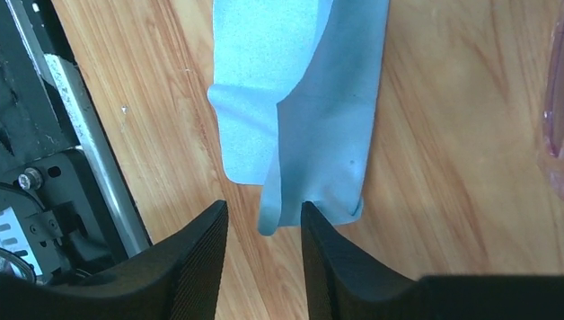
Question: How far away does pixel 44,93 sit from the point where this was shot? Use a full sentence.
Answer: The estimated depth of pixel 44,93 from the camera is 221 mm.

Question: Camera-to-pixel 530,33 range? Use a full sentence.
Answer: The distance from the camera to pixel 530,33 comes out to 131 mm.

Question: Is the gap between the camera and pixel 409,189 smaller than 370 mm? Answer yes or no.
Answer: yes

